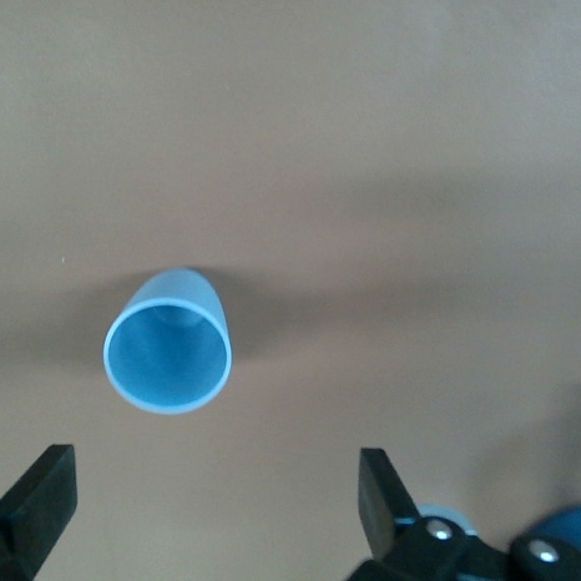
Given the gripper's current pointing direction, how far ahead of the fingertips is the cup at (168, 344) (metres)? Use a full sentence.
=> Along where the gripper points, the separation between its tips and the cup at (168, 344) is 0.216m.
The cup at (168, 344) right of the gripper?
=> No.
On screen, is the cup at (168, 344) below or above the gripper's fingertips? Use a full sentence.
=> In the image, the cup at (168, 344) is above the gripper's fingertips.
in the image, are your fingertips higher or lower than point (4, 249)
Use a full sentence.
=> In the image, the fingertips appear lower than point (4, 249).
